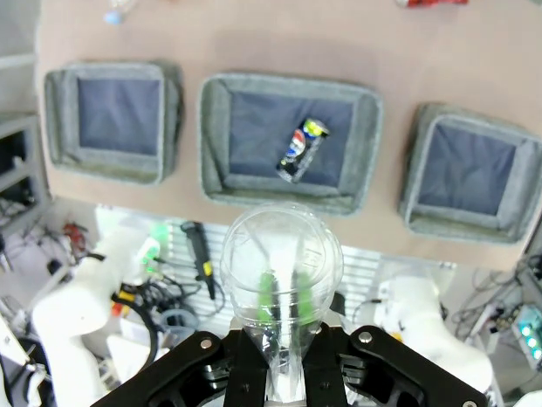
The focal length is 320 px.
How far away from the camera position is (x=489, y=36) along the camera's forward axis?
429mm

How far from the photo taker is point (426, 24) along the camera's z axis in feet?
1.468

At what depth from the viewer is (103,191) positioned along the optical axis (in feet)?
2.204

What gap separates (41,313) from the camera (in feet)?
1.723

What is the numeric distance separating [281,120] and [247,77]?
123 millimetres

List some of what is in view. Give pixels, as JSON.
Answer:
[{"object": "cup", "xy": [281, 259]}]

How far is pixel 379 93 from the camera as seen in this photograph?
1.687 feet

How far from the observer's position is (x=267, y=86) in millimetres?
524

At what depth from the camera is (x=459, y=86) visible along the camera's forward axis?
482mm

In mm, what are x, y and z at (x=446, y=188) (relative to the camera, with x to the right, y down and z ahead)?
(343, -32, 561)

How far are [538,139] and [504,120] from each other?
8.5 cm

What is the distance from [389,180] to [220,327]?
73.7 cm

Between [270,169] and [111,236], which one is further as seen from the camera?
[111,236]

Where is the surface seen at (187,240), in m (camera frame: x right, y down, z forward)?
(-0.224, 0.099, 0.831)

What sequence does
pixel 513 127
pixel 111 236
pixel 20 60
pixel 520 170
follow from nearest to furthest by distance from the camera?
1. pixel 513 127
2. pixel 520 170
3. pixel 111 236
4. pixel 20 60

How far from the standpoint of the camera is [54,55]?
1.776ft

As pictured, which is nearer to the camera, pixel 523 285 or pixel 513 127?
pixel 513 127

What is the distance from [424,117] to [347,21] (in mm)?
207
